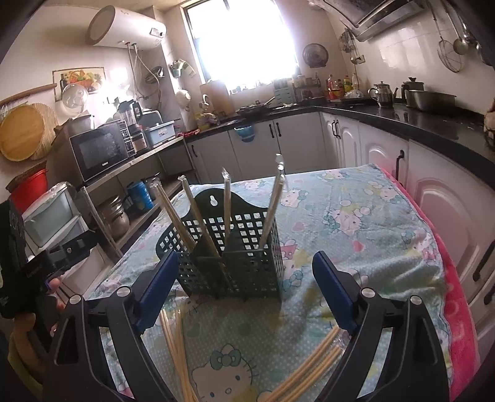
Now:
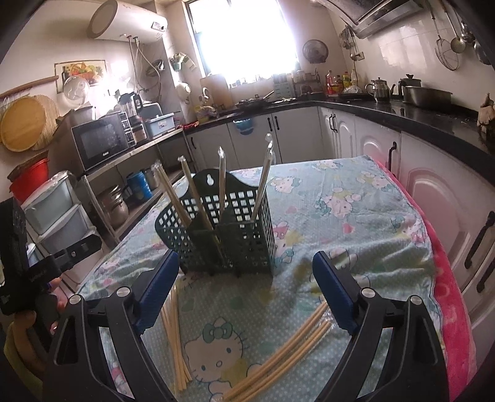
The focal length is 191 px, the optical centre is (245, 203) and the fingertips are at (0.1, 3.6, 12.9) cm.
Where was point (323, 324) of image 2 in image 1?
[334, 350]
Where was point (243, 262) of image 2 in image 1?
[251, 288]
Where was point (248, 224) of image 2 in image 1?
[257, 252]
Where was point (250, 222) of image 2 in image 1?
[258, 250]
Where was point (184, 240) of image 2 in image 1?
[187, 264]
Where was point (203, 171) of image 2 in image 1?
[206, 191]
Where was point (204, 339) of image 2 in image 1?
[212, 366]
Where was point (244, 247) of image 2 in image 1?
[252, 273]
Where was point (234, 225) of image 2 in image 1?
[242, 252]
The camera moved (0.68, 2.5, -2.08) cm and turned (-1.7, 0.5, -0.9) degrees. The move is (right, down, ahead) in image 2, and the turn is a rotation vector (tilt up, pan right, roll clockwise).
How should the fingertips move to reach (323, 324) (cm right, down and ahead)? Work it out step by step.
Match in image 1: (334, 350)
Lens distortion: too large to triangulate
Estimated depth ≈ 18.7 cm
Right of the camera ≈ 9.6 cm
Down from the camera ≈ 15.1 cm
Offset = (right, down, depth) - fingertips = (9.6, 15.1, 18.7) - (0.1, 3.6, 12.9) = (9.5, 11.5, 5.8) cm
Between the fingers? no
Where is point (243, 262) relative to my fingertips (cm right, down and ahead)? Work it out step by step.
Match in image 1: (251, 288)
Lens distortion: too large to triangulate
Estimated depth ≈ 28.8 cm
Right of the camera ≈ -0.3 cm
Down from the camera ≈ 9.2 cm
Offset = (right, down, depth) - fingertips = (-0.3, 9.2, 28.8) - (0.1, 3.6, 12.9) = (-0.4, 5.6, 15.9) cm
Between the fingers? no
